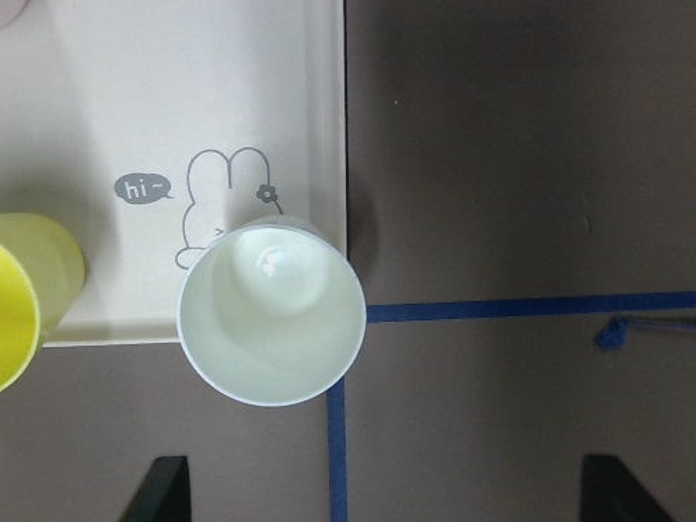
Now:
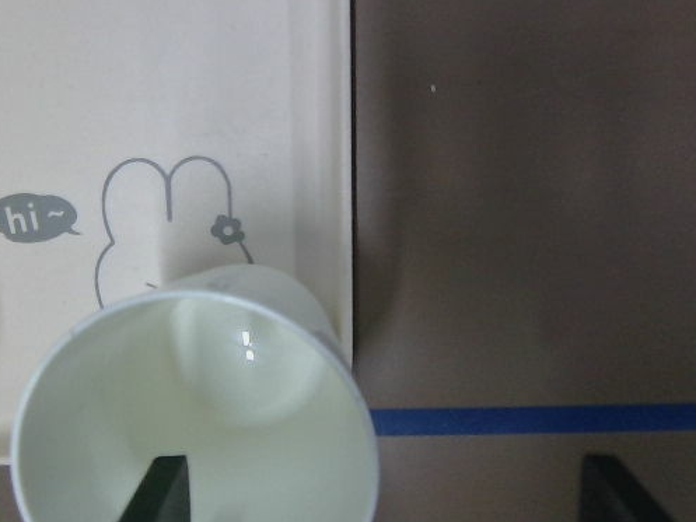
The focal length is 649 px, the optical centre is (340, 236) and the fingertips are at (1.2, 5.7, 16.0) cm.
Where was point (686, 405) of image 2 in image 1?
[557, 298]
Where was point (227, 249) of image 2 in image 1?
[267, 206]
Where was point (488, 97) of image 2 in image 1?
[430, 107]
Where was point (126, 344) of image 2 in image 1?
[215, 264]
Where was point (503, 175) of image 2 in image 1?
[441, 157]
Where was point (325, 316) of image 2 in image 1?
[331, 244]
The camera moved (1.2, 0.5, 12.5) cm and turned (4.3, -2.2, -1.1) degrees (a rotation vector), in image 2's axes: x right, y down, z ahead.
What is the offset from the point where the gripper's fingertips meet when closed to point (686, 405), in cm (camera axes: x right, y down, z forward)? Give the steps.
In image 1: (557, 298)
Lens distortion: small
With the camera's turn undone = (557, 298) rotated by (-4.3, 2.2, 1.1) degrees = (586, 353)
Disparity in x = 586 − 686 = -100 px
Pixels from centre = 586 − 340 = 246 px
Depth = (focal length × move right − pixels from centre × move ahead) ÷ disparity = (649 × 1.2 − 246 × 12.5) ÷ (-100) = (778.8 − 3075) ÷ (-100) = -2296.2 ÷ (-100) = 23.0 cm
Right of the camera = (x − centre x) × depth ÷ focal length = (686 − 340) × 23.0 ÷ 649 = 12.3 cm
Down from the camera = (y − centre y) × depth ÷ focal length = (405 − 236) × 23.0 ÷ 649 = 6.0 cm
From the fingertips = (right, down, depth) − fingertips = (12.3, 6.0, 23.0) − (1.2, 5.7, 16.0) = (11.1, 0.3, 7.0) cm
Would the fingertips close on that exact spot? no
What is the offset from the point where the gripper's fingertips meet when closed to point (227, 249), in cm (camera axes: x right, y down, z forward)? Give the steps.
In image 1: (267, 206)
Lens distortion: small
With the camera's turn undone = (267, 206) rotated by (-4.3, 2.2, 1.1) degrees = (292, 254)
Disparity in x = 292 − 227 = 65 px
Pixels from centre = 292 − 340 = -48 px
Depth = (focal length × move right − pixels from centre × move ahead) ÷ disparity = (649 × 1.2 − (-48) × 12.5) ÷ 65 = (778.8 − (-600)) ÷ 65 = 1378.8 ÷ 65 = 21.2 cm
Right of the camera = (x − centre x) × depth ÷ focal length = (227 − 340) × 21.2 ÷ 649 = -3.7 cm
Down from the camera = (y − centre y) × depth ÷ focal length = (249 − 236) × 21.2 ÷ 649 = 0.4 cm
From the fingertips = (right, down, depth) − fingertips = (-3.7, 0.4, 21.2) − (1.2, 5.7, 16.0) = (-4.9, -5.3, 5.2) cm
Would the fingertips close on that exact spot? no
